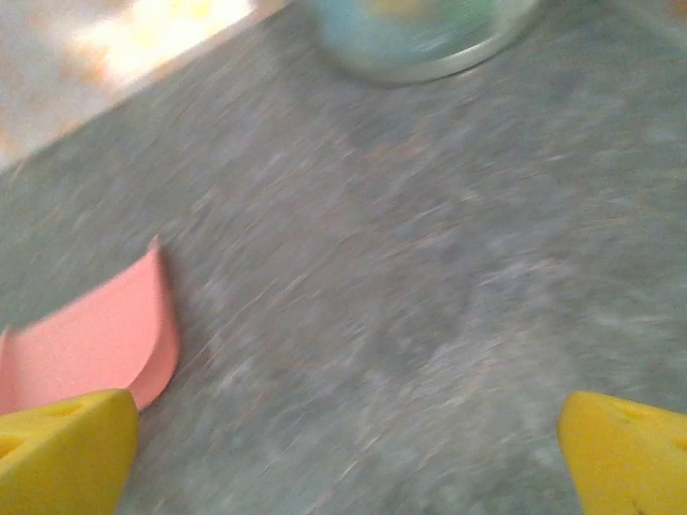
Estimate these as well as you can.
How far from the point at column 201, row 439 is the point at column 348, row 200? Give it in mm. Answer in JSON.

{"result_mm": 181}

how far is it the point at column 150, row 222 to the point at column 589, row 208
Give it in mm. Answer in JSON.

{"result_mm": 330}

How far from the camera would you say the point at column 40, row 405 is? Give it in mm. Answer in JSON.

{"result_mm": 291}

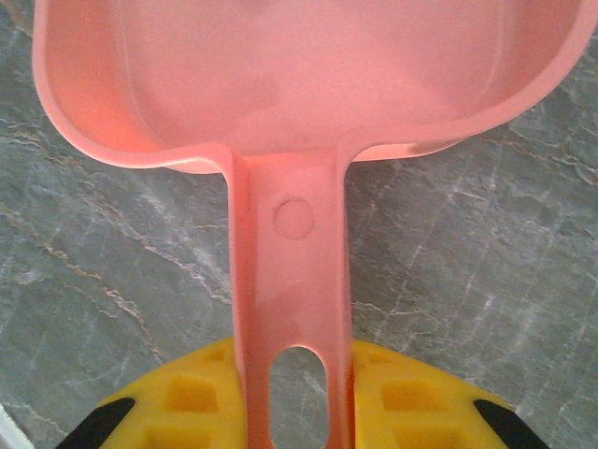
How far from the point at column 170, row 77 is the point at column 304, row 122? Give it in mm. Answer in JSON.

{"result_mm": 47}

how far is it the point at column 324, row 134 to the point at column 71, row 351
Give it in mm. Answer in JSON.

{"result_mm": 122}

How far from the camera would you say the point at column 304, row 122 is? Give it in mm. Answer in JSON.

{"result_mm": 113}

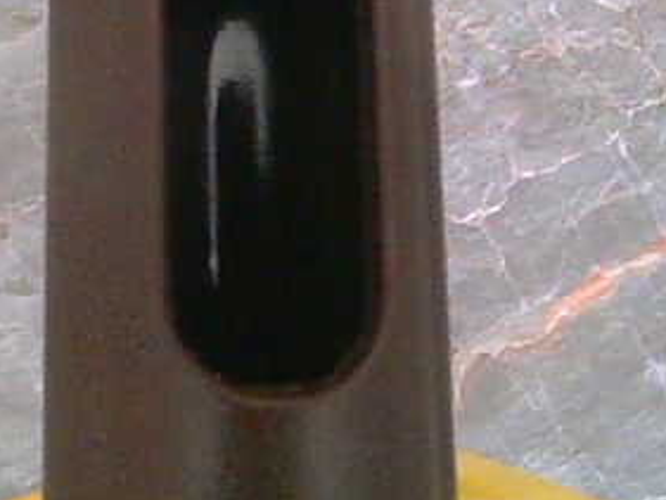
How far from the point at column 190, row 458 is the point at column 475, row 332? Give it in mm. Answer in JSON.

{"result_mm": 178}

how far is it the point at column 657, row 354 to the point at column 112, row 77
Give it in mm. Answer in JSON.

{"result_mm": 203}

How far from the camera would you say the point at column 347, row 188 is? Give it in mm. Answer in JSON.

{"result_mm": 59}

